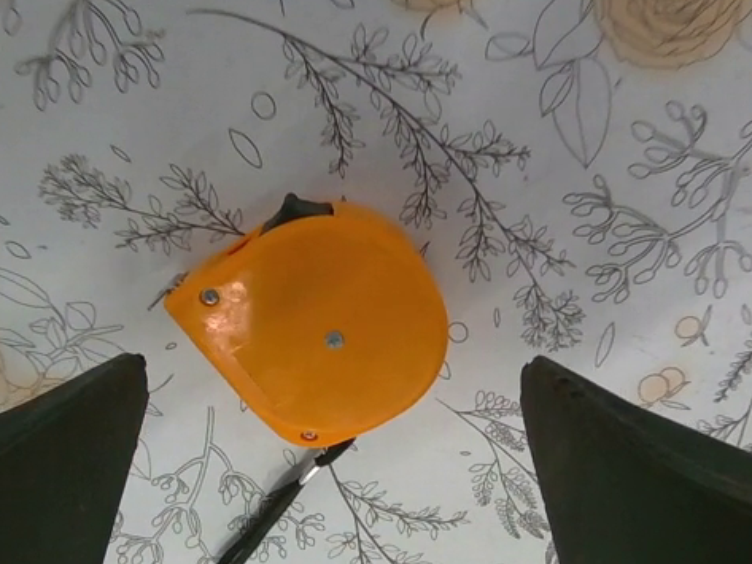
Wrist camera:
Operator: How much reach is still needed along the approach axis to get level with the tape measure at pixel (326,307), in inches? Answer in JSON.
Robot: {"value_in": 0.3}
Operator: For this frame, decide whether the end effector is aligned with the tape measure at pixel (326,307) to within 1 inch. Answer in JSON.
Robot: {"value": true}
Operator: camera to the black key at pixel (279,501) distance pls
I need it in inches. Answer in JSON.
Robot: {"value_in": 7.4}
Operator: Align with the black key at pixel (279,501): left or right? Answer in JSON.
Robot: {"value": "left"}
